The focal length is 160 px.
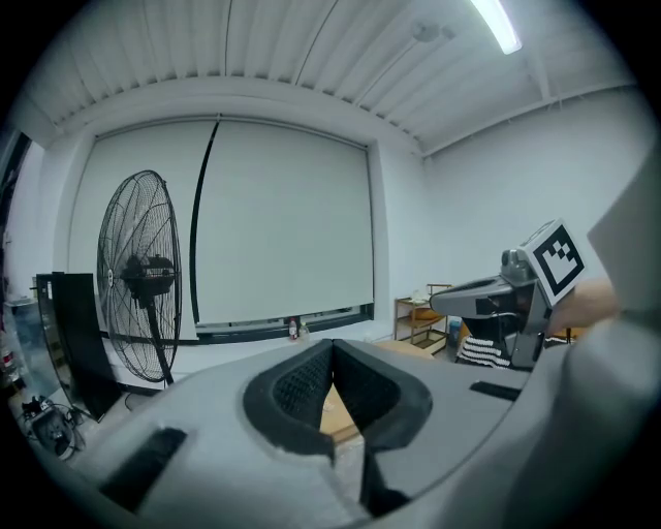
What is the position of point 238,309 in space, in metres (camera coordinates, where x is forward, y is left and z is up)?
(1.168, 0.776, -0.372)

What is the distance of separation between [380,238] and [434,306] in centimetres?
164.8

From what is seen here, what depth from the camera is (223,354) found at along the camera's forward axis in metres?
1.046

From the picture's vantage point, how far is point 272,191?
4.252 ft

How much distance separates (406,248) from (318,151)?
1.501 m

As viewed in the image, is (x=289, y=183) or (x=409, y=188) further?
(x=409, y=188)

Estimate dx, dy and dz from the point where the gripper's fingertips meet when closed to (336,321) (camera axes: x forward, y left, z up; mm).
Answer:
(1612, -52, -597)

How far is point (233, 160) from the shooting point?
113.1 cm

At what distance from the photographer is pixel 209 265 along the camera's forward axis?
1.072 meters

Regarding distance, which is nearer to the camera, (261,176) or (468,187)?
(261,176)

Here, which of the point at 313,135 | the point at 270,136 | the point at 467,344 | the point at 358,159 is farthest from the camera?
the point at 358,159

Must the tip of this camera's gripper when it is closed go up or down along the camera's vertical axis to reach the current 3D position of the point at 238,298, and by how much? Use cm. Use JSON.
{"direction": "down", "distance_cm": 22.2}

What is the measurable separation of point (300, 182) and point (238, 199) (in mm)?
606

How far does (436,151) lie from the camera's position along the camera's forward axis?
1.866 metres

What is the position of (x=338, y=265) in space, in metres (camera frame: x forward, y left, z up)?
(1.592, -0.075, 0.000)

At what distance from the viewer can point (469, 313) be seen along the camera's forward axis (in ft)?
0.410

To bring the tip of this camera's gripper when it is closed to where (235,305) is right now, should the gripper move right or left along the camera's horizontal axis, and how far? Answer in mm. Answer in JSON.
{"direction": "left", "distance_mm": 798}

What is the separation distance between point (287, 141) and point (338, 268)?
4.760 feet

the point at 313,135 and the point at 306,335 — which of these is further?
the point at 313,135

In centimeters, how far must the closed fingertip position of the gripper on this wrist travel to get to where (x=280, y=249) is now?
132.1

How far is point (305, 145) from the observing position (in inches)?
56.38

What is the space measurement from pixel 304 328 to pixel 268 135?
190.4 centimetres

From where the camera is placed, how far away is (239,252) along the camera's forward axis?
1180 millimetres

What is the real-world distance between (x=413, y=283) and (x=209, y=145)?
266.7 centimetres

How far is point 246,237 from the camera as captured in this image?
120.6 cm

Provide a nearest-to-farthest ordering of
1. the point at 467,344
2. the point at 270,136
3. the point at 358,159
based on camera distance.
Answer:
the point at 467,344 < the point at 270,136 < the point at 358,159

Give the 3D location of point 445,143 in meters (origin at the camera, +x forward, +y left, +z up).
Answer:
(1.625, -1.681, 1.792)
